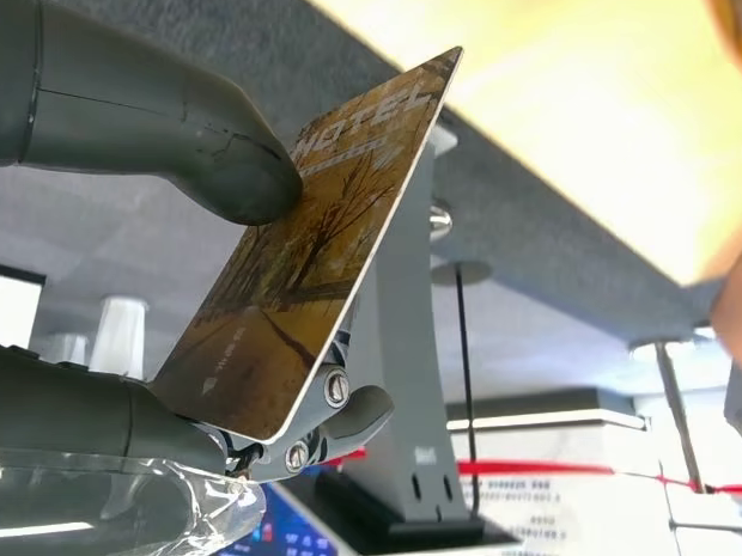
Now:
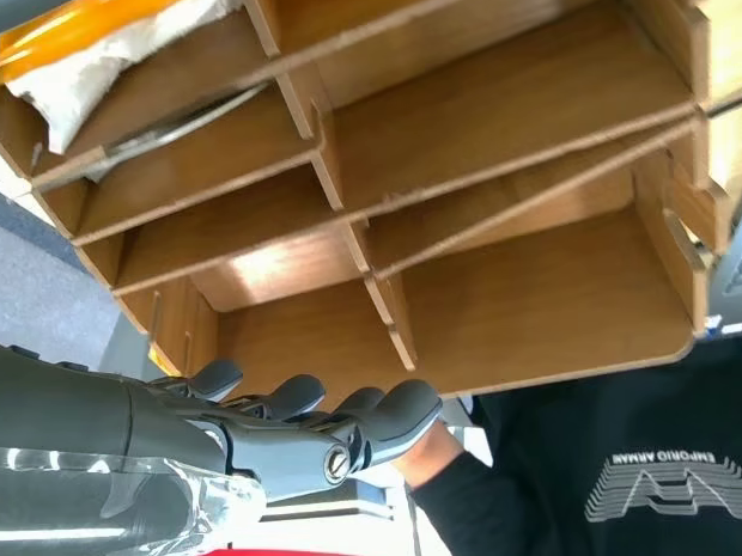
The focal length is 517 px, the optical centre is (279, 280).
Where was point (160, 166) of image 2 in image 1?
out of view
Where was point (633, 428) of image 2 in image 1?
out of view
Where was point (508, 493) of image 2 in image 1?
out of view
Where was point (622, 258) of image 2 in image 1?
out of view
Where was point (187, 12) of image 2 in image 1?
out of view
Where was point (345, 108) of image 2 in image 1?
out of view
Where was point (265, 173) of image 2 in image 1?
out of view
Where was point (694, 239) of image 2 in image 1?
out of view
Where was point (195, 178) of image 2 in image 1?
out of view
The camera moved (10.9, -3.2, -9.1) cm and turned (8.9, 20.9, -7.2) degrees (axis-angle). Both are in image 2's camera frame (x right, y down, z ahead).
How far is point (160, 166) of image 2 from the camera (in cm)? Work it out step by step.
Same point in image 1: out of view, so can't triangulate
Depth by eye ~ 18.4 cm
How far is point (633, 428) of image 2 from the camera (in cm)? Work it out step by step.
Same point in image 1: out of view, so can't triangulate
Depth by eye ~ 65.7 cm
